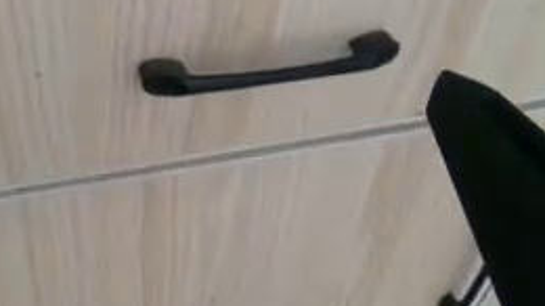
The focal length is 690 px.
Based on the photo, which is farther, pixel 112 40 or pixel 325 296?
pixel 325 296

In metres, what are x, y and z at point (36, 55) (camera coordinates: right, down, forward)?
(-0.106, -0.044, 0.293)

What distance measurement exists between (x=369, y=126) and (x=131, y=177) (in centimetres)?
14.1

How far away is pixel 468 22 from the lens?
38.1 centimetres

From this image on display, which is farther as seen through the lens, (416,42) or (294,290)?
(294,290)

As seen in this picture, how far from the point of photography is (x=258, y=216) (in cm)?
43.4

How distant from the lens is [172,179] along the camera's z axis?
0.382 m

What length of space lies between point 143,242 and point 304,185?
10.3cm

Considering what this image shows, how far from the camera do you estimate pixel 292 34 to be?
34.3 cm

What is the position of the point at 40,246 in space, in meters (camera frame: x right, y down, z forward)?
(-0.134, 0.055, 0.381)

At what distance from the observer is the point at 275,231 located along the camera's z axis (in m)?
0.450

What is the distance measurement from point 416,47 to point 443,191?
0.136m

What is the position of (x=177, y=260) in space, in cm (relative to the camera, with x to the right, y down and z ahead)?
(-6.2, 6.9, 43.6)

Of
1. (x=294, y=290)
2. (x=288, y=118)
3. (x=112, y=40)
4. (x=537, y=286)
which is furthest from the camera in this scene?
(x=294, y=290)

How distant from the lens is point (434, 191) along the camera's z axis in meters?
0.481

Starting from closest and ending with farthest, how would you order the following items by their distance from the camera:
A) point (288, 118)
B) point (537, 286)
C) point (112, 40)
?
point (537, 286) < point (112, 40) < point (288, 118)

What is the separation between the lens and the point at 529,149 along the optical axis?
0.110 m

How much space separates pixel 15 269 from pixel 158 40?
6.82 inches

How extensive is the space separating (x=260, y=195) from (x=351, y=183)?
2.31 inches

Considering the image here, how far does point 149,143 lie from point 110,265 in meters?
0.101

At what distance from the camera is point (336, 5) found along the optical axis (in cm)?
34.0

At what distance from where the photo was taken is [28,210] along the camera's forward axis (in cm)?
35.8
